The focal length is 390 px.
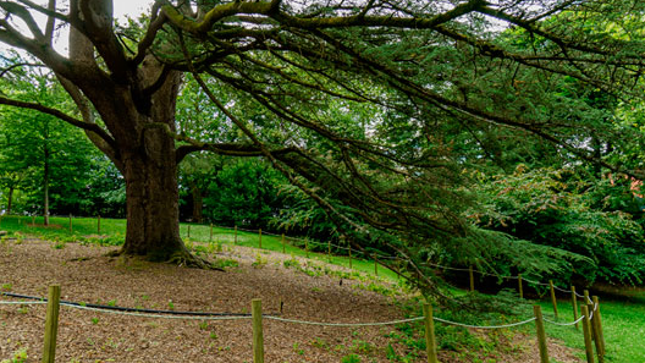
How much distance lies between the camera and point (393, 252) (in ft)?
19.2

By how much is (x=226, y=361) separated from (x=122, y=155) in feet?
16.8

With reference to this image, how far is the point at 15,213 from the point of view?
796 inches

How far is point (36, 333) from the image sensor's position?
4.04 meters

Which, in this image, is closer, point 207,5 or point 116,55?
point 207,5

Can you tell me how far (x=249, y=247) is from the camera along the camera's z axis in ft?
52.2

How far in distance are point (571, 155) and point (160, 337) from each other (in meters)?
5.70

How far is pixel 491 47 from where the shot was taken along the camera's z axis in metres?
4.42

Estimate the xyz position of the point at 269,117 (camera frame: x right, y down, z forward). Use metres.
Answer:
(-1.37, -1.59, 9.59)

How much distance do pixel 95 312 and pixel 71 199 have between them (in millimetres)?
19946

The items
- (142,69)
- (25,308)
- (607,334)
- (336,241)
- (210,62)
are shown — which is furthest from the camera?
(336,241)

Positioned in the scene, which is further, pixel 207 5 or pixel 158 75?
pixel 158 75

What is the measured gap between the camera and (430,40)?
4.91 m

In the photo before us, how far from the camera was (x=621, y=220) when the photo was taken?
12.0m

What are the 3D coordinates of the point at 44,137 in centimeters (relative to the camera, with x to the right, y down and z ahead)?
(-1209, -190, 1551)

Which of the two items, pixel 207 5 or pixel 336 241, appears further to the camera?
pixel 336 241

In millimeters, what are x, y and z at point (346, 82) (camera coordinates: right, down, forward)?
(338, -1572, 6198)

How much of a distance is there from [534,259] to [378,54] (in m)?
3.68

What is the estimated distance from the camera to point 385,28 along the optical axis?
5157mm

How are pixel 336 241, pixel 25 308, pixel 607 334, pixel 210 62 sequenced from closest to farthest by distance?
pixel 25 308 < pixel 210 62 < pixel 607 334 < pixel 336 241

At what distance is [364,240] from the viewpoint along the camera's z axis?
6121 millimetres

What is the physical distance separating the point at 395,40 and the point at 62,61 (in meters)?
5.46

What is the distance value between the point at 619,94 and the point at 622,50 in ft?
4.34
